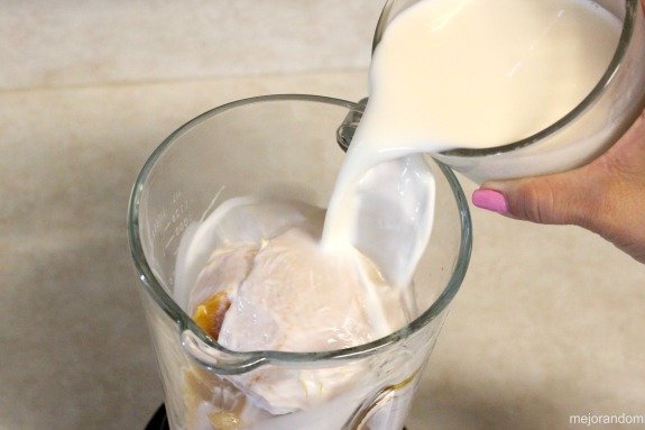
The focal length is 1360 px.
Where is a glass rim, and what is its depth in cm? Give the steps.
Location: (272, 356)
Edges: (130, 241), (457, 289)
Size in pixels = √((457 − 130)² + (289 − 241)²) = 331 px
Actual size ≈ 14.0 cm
Depth = focal length × actual size / size in pixels = 1360 × 14.0 / 331 = 57.5 cm
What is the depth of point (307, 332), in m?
0.62
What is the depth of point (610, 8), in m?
0.60
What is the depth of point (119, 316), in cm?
79.2
